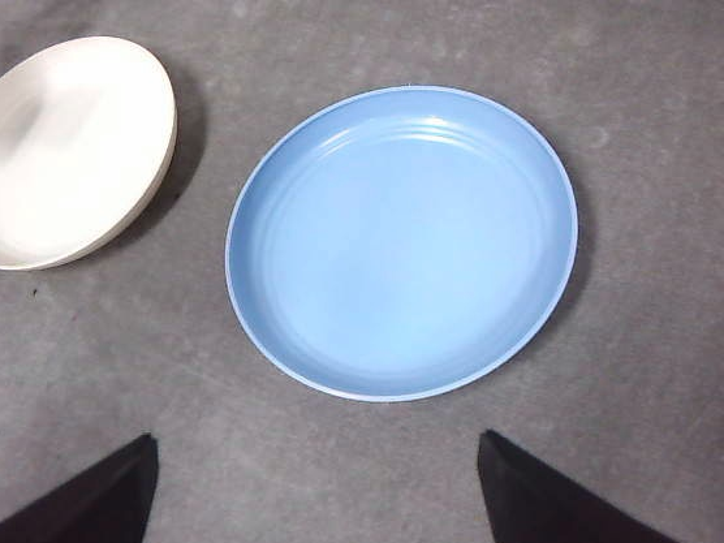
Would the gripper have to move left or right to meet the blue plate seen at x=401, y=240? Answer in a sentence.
It's right for the blue plate seen at x=401, y=240.
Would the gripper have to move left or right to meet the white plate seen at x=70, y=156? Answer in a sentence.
It's left for the white plate seen at x=70, y=156.
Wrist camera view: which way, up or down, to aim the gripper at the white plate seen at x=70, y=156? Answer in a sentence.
It's up.
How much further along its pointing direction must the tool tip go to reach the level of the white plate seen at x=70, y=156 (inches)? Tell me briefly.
14.2 inches in the pointing direction.
